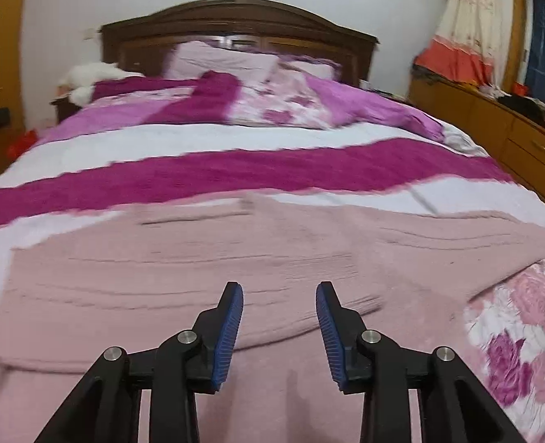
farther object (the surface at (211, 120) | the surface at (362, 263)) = The surface at (211, 120).
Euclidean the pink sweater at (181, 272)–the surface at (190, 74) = 151.7 cm.
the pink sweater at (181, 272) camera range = 23.5 cm.
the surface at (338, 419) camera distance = 13.4 cm.
